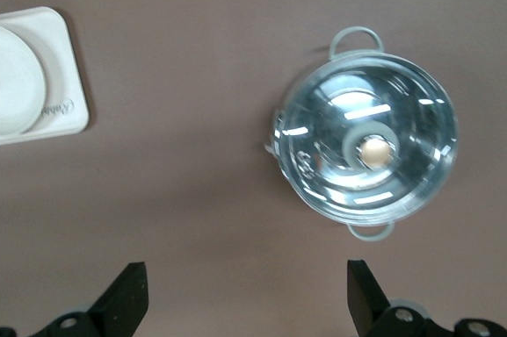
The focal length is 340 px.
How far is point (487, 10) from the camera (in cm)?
53.9
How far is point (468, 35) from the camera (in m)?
0.55
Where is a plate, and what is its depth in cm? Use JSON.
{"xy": [15, 72], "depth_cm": 60.7}
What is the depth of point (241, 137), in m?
0.61
